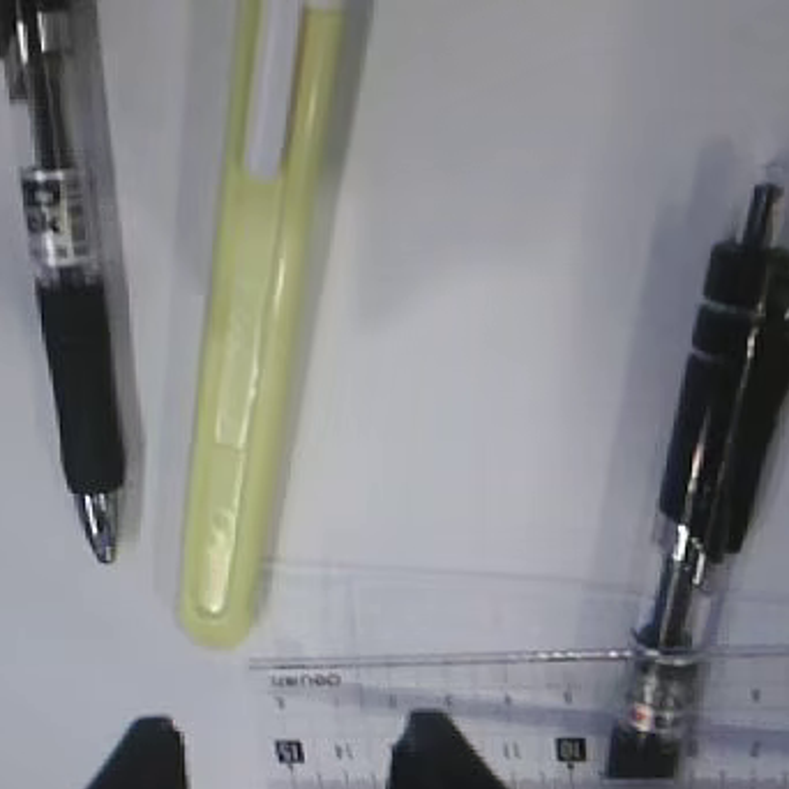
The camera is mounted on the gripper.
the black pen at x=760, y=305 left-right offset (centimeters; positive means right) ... 7.0
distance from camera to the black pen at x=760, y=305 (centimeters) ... 16.3
